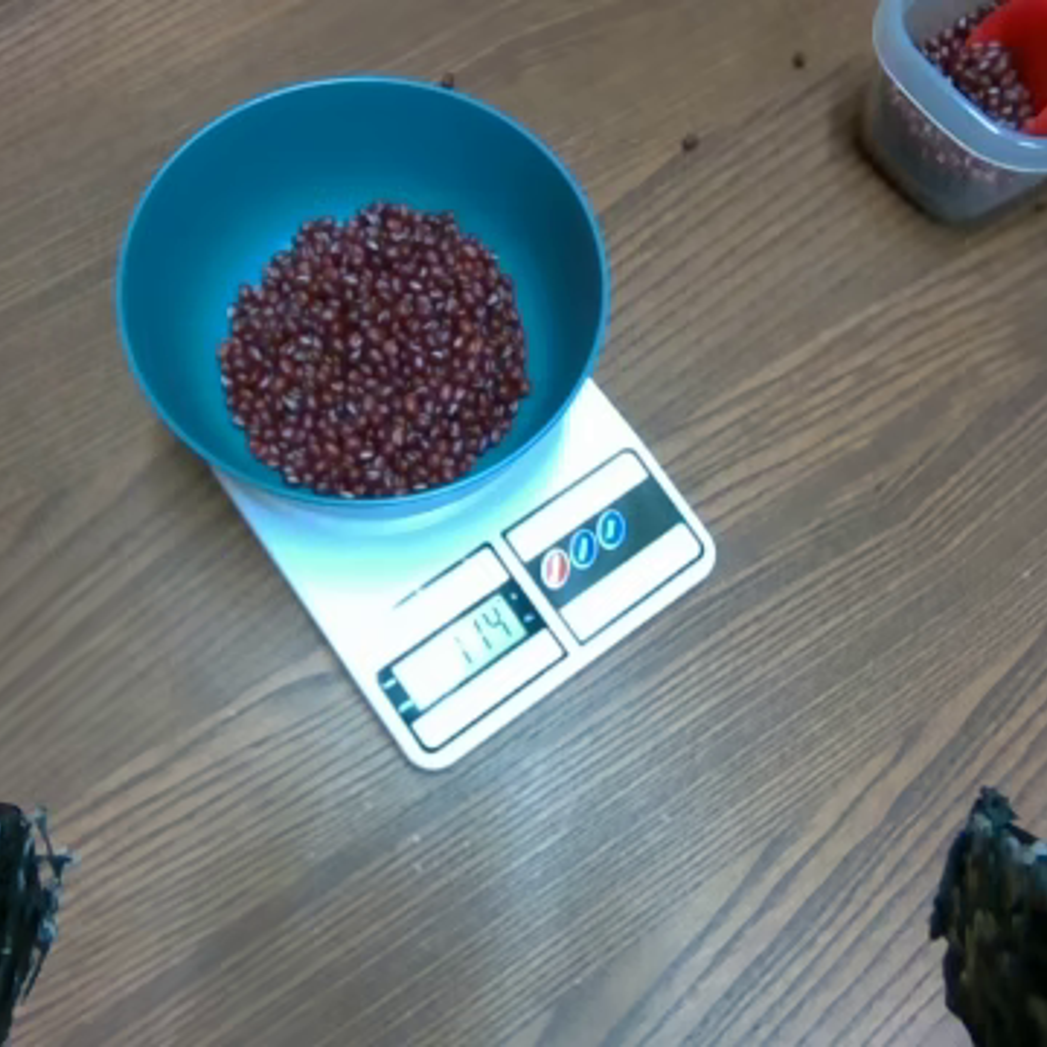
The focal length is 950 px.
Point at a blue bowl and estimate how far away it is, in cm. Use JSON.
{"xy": [330, 146], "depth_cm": 36.6}
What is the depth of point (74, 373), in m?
0.415
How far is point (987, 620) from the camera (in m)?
0.408
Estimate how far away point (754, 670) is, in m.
0.394
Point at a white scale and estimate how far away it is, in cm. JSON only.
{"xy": [472, 597], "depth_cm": 37.5}
